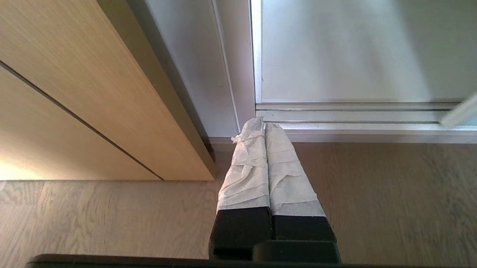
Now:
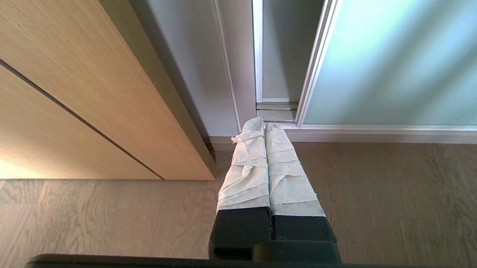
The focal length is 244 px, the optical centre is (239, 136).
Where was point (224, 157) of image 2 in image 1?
[224, 158]
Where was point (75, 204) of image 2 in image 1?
[75, 205]
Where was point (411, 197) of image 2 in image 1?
[410, 197]
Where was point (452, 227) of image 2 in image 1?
[451, 227]
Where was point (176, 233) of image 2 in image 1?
[176, 234]
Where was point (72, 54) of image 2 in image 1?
[72, 56]
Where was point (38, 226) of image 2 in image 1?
[39, 227]
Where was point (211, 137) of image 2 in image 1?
[210, 138]
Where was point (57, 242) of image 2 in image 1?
[57, 243]
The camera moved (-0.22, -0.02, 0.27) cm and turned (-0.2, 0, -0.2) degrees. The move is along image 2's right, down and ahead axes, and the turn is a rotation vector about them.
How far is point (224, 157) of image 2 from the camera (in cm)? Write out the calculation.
In image 1: (224, 158)
Lens distortion: small
Corrected for the turn = (224, 158) rotated by (0.2, 0, 0.2) degrees = (224, 157)
Disparity in x = 224 - 224 = 0 px, too small to triangulate
Estimated depth ≈ 82.5 cm
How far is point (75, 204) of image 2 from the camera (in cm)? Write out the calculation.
In image 1: (75, 205)
Lens distortion: small
Corrected for the turn = (75, 205) rotated by (0.2, 0, 0.2) degrees = (75, 204)
Disparity in x = 75 - 75 = 0 px, too small to triangulate
Estimated depth ≈ 80.2 cm
